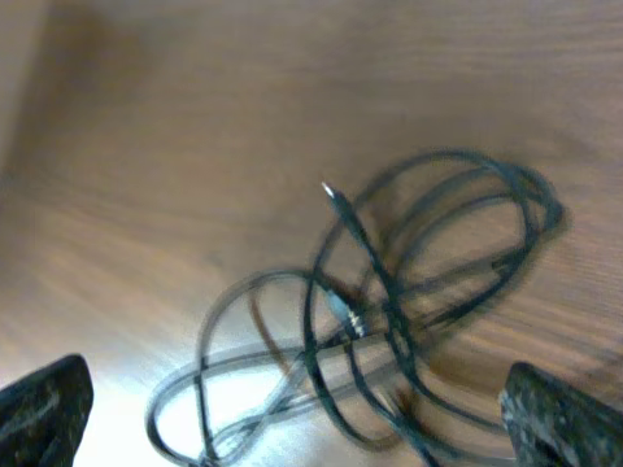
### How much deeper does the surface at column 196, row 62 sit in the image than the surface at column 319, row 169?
about 4.9 in

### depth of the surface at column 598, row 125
about 8.8 in

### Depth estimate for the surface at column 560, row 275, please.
about 8.7 in

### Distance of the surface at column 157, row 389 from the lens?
about 15.5 in

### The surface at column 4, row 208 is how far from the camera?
about 28.4 in

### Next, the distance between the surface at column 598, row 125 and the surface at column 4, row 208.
about 33.5 in

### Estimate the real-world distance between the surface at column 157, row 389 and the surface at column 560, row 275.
about 13.7 in

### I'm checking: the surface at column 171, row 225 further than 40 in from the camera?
no

